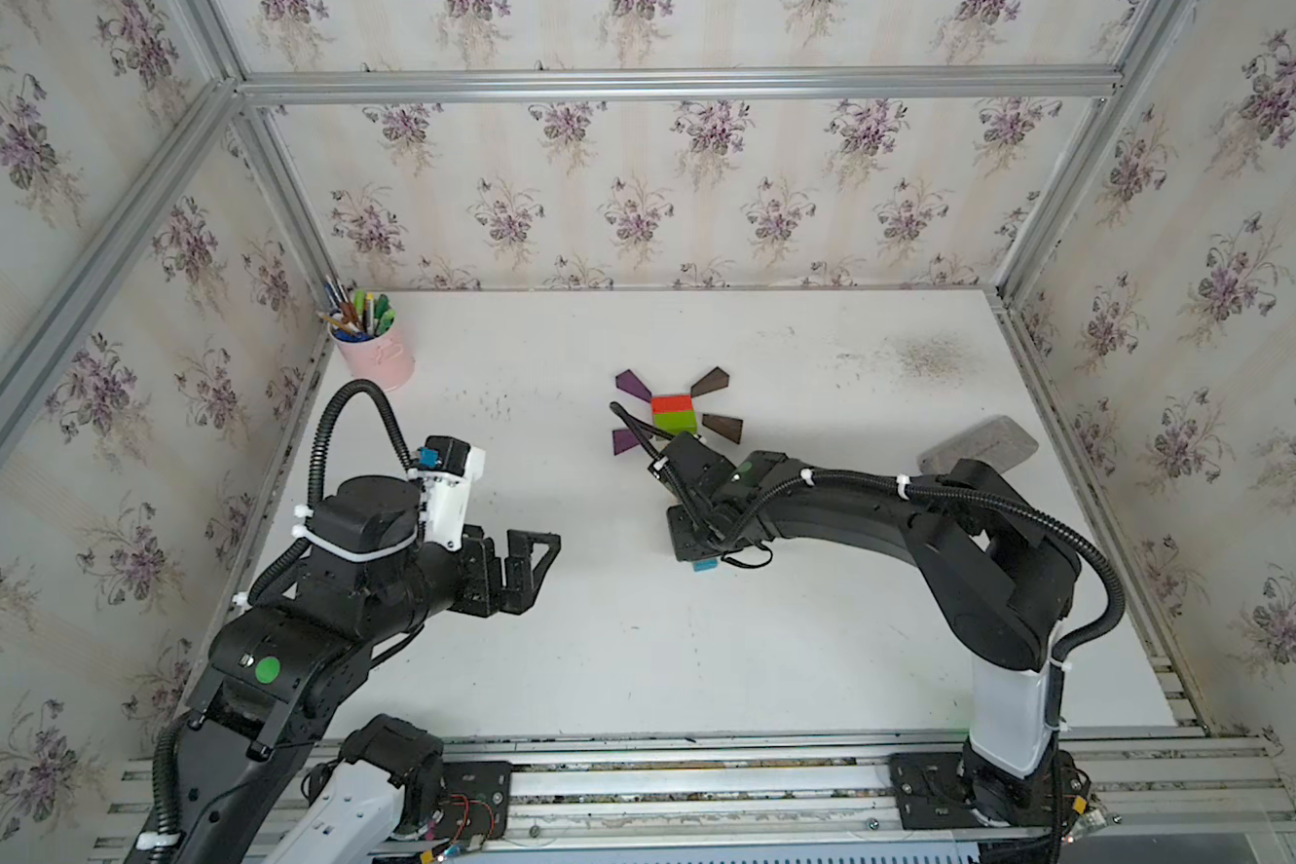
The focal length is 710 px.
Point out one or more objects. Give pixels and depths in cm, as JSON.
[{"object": "purple triangle block", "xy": [629, 381], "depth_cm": 107.7}, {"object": "coloured pens bunch", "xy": [354, 316], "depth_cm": 104.3}, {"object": "aluminium mounting rail", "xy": [804, 793], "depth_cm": 76.2}]
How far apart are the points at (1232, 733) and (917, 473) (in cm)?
44.1
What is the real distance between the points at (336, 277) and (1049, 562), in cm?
112.0
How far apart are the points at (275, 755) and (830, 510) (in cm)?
42.2
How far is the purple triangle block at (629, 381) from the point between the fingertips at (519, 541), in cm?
42.7
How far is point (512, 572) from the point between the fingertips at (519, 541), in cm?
9.9
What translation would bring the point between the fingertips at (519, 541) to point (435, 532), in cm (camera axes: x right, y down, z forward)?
-5.1, -3.1, -9.5
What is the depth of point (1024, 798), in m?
0.639
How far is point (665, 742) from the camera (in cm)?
80.2
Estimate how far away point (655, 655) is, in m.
0.842
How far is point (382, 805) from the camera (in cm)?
60.5
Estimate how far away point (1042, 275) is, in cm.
120.6
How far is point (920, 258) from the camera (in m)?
1.229
